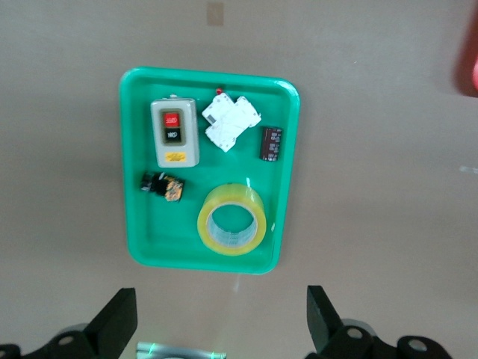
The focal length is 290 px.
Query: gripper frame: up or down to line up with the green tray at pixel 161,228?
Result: down
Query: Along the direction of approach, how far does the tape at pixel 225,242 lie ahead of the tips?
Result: ~321 millimetres
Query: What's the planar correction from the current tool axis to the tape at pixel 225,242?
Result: left: 18 millimetres / down: 67 millimetres
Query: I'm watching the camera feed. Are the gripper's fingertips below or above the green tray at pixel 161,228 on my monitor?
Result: below
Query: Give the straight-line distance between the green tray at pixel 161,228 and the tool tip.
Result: ~384 millimetres
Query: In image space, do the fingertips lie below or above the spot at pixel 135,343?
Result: above
